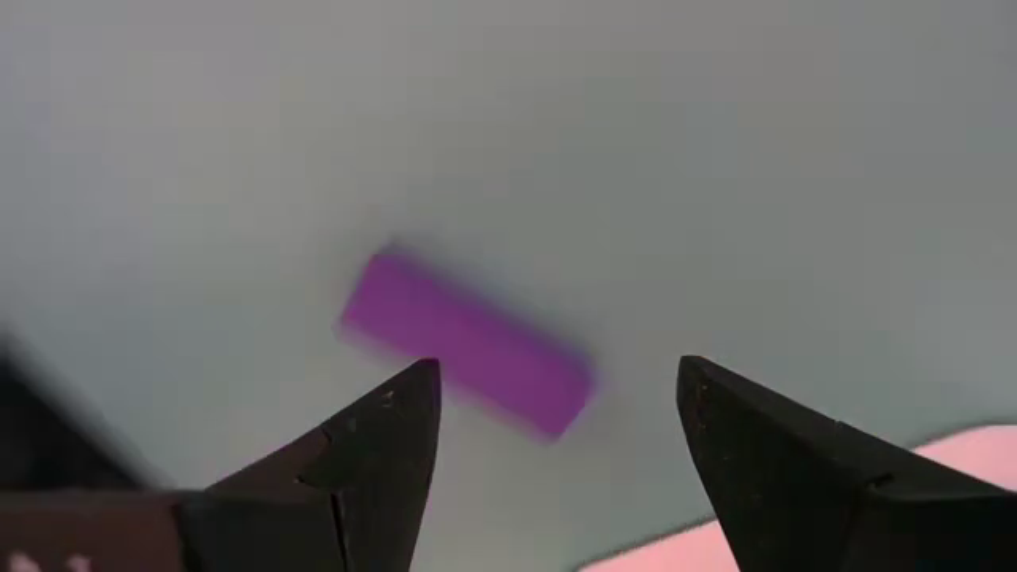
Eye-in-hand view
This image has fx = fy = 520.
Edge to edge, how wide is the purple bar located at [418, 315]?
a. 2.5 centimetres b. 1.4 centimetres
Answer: a. 2.5 centimetres
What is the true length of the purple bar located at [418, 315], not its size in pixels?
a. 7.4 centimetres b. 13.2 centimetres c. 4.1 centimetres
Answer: a. 7.4 centimetres
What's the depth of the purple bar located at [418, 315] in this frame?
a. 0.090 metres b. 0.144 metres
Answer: b. 0.144 metres
